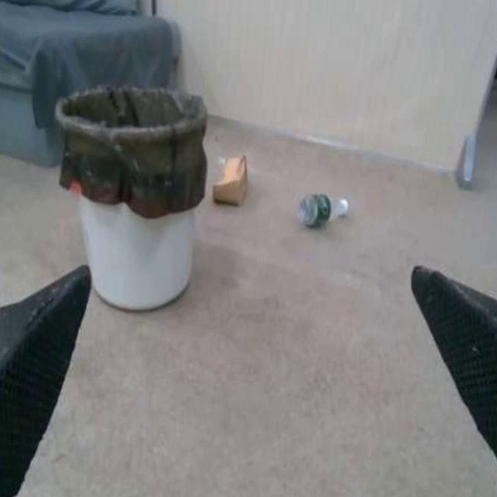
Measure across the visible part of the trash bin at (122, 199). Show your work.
Physical size ≈ 20.6 cm
Endpoints: (80, 199), (201, 199)
Size in pixels = 201 − 80 = 121 px
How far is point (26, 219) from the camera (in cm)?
92.1
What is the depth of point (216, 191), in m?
1.060
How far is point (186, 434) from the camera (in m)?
0.499
